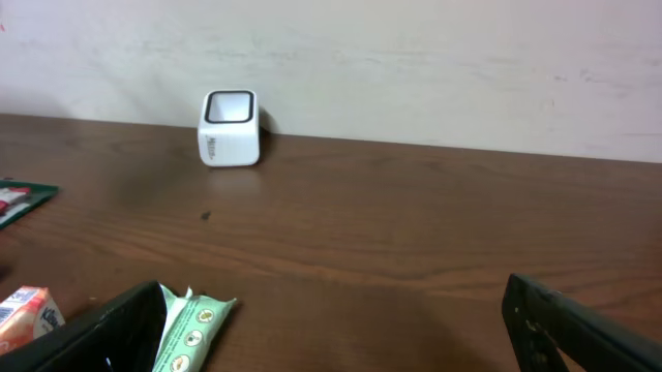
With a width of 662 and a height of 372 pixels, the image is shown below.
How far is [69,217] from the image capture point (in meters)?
0.40

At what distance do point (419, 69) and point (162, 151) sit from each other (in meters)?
0.44

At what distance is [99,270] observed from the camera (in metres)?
0.33

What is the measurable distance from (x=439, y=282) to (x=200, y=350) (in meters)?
0.22

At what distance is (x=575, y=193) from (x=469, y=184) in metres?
0.15

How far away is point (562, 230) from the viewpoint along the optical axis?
400 mm

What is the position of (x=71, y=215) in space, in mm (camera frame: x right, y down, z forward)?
(-309, 37, 401)

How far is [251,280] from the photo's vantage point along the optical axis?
1.050 feet

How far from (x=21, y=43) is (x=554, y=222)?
92.5cm

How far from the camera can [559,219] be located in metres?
0.42

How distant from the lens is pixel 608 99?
20.83 inches

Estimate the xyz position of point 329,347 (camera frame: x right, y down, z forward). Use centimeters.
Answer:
(0.1, 12.8, 26.3)

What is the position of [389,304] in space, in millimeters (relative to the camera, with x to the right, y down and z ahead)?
(55, 108, 301)

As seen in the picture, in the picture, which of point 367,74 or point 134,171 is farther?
point 367,74

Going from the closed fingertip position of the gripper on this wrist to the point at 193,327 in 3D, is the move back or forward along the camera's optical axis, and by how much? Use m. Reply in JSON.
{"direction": "forward", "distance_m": 0.151}

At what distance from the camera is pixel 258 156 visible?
1.670ft

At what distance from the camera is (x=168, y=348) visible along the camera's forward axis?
23.1 centimetres

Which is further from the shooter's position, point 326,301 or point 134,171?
point 134,171

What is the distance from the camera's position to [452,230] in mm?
394

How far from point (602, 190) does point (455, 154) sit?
0.695 feet

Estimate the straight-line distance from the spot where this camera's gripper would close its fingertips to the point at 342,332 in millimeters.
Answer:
200

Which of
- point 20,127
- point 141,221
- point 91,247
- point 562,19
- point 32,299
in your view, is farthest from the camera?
point 20,127

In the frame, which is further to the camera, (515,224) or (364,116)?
(364,116)

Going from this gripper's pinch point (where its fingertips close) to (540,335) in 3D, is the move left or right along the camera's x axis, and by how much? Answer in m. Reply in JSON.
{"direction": "right", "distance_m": 0.051}

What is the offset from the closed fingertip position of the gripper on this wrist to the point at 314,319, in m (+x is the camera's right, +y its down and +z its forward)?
(-0.011, 0.080, 0.190)

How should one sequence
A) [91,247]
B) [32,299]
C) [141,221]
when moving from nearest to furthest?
[32,299] → [91,247] → [141,221]

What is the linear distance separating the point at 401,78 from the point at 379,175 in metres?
0.18
